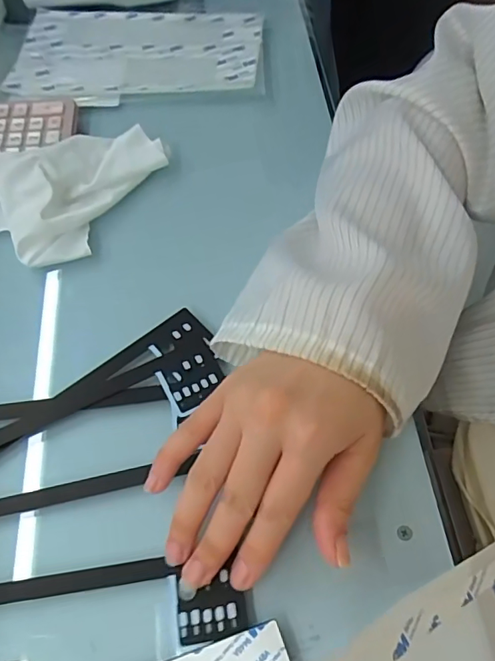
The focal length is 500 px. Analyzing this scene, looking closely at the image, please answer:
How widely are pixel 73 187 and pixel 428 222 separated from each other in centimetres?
25.8

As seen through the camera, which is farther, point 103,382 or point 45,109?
point 45,109

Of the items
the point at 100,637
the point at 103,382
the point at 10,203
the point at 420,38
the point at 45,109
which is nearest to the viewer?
the point at 100,637

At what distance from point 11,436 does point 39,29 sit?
1.430 ft

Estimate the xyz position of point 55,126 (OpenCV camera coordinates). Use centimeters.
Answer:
(-16.0, -16.5, 43.7)

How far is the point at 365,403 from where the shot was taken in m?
0.237

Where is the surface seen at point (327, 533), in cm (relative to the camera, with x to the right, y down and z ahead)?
(3.7, 9.5, 22.2)

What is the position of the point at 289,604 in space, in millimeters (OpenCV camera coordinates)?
(21, 138, 234)

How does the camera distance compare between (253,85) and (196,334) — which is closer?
(196,334)

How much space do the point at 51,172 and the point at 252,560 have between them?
0.309 meters

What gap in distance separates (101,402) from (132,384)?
2.1cm

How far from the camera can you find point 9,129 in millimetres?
433

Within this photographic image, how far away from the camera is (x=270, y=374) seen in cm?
24.3

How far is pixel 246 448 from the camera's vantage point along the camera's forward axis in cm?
22.6

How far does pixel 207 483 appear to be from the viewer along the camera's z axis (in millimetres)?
232

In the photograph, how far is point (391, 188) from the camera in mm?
299

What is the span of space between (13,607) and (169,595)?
79 millimetres

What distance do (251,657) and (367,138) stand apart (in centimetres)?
30.6

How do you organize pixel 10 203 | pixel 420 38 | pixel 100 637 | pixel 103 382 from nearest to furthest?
1. pixel 100 637
2. pixel 103 382
3. pixel 10 203
4. pixel 420 38

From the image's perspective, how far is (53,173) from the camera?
1.256ft

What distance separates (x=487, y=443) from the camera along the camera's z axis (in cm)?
33.8

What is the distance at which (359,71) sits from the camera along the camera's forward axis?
1273 mm

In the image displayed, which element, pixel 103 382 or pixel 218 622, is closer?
pixel 218 622
